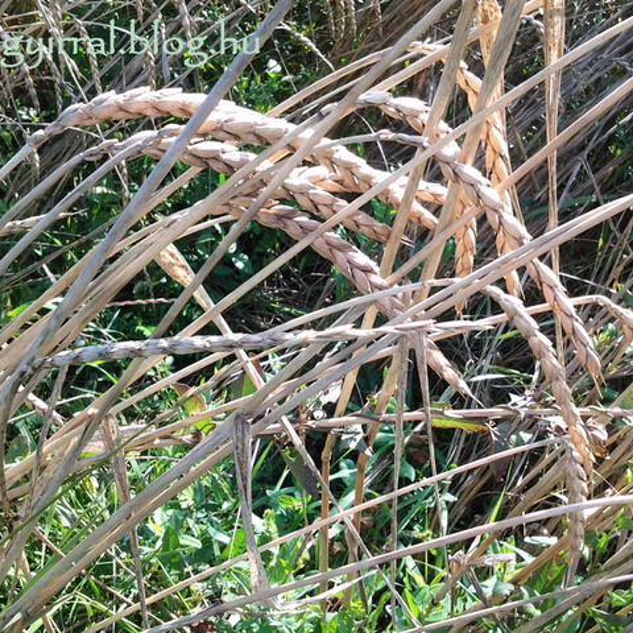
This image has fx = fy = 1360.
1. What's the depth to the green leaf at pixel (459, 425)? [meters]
0.513 meters
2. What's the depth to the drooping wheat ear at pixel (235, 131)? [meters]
0.426 meters
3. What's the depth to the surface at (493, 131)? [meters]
0.437 meters
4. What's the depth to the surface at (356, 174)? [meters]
0.434 meters
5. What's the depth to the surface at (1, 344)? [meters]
0.490 meters
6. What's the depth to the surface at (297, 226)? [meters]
0.438 meters
